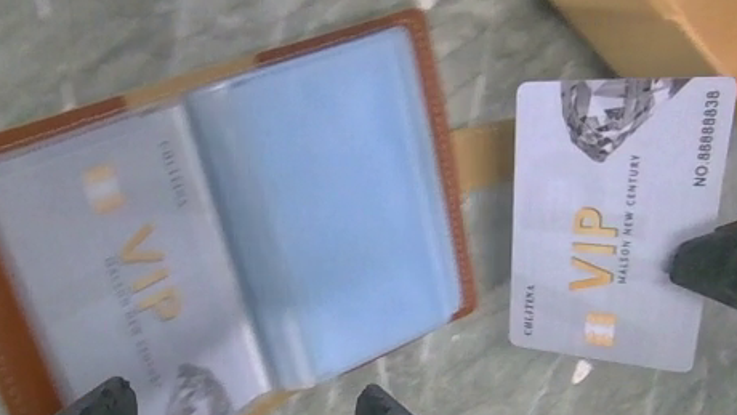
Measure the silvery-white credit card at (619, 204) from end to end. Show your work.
Physical size ≈ 8.4 cm
Endpoints: (609, 360), (628, 78)
Apparent size = √((628 − 609)² + (360 − 78)²) = 283 px
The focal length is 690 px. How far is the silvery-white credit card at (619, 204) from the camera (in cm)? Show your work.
Depth = focal length × physical size ÷ apparent size = 690 × 8.4 ÷ 283 = 20.5 cm
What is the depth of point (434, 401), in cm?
25.6
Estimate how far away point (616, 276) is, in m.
0.203
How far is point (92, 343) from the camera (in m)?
0.175
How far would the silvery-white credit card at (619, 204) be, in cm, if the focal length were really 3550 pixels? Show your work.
Depth = focal length × physical size ÷ apparent size = 3550 × 8.4 ÷ 283 = 105.4 cm
